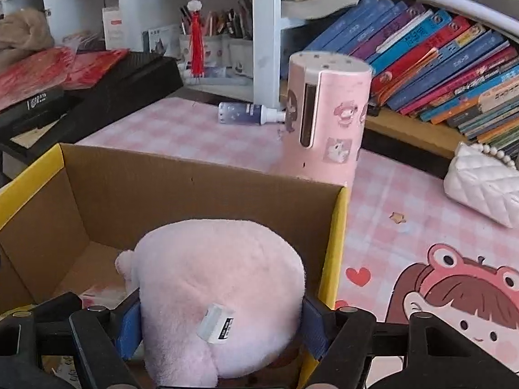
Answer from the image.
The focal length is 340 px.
Suppose the white quilted purse were placed in the pink plush pig's spot. Would it appear larger in the camera image than it does now?
yes
To approach the pink plush pig from the side facing the white quilted purse, do I come in from the right or left, in the camera view?
right
Pushing the white quilted purse away from the pink plush pig: left or right, camera view?
right
Suppose scene points in front of the lens get negative z values. Which object's z is the minimum of the two, the pink plush pig or the white quilted purse?
the white quilted purse
Viewing this photo on a small screen that starts at the top and scrolls down, which of the white quilted purse or the pink plush pig comes into view first?
the white quilted purse
If the image were flipped top to bottom before planning, on which side, right or left, would the box near [124, 201] appear?
left
